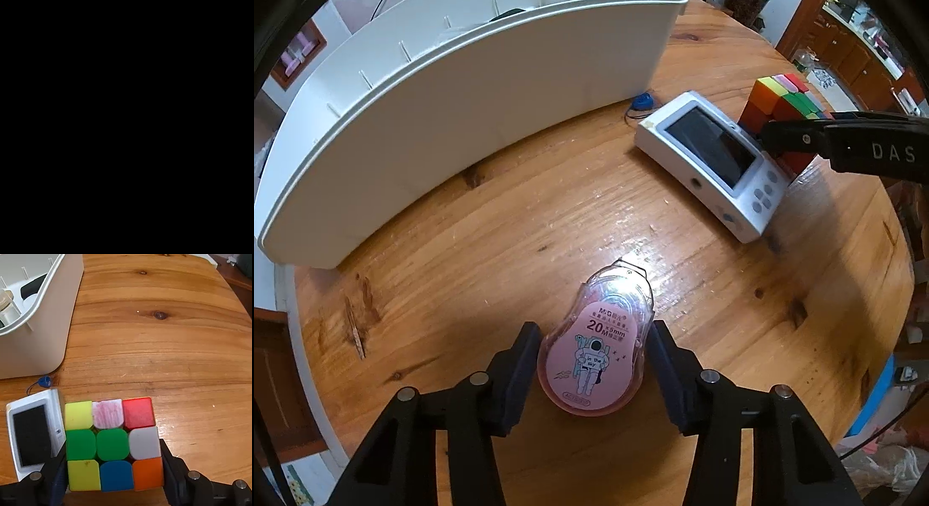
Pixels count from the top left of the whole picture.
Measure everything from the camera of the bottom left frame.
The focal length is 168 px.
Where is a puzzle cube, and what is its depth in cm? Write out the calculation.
Position in the image: (113, 442)
Endpoints: (96, 446), (129, 443)
Apparent size = sqrt((129 - 96)^2 + (446 - 443)^2) = 33 px
Real size ≈ 1.8 cm
Depth = focal length * real size / apparent size = 168 * 1.8 / 33 = 9.2 cm
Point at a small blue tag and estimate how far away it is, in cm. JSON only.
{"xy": [45, 381], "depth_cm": 15.7}
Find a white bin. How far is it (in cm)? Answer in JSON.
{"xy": [9, 348], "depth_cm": 10.5}
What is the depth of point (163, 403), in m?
0.151
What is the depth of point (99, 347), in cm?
17.2
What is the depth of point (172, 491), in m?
0.071
